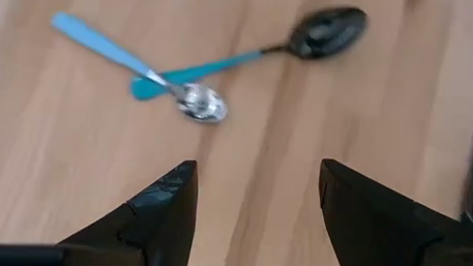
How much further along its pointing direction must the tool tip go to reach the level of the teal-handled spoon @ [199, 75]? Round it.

Only counting the approach direction, the teal-handled spoon @ [199, 75] is forward of the fingertip plane by 18cm.

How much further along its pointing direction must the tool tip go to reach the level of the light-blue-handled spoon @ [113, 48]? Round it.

Only counting the approach direction, the light-blue-handled spoon @ [113, 48] is forward of the fingertip plane by 18cm.

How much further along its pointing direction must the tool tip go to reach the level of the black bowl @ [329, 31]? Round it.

Only counting the approach direction, the black bowl @ [329, 31] is forward of the fingertip plane by 19cm.

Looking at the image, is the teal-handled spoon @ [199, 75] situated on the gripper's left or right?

From the hand's current position, the teal-handled spoon @ [199, 75] is to the left.

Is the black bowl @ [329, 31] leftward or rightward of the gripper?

To bring the tool in line with the black bowl @ [329, 31], nudge it right.

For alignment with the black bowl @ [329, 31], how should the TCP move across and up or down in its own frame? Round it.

The in-plane displacement from the gripper axis to the black bowl @ [329, 31] amounts to 8cm to the right and 3cm up.

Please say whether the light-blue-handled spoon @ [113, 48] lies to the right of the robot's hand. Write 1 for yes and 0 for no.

0

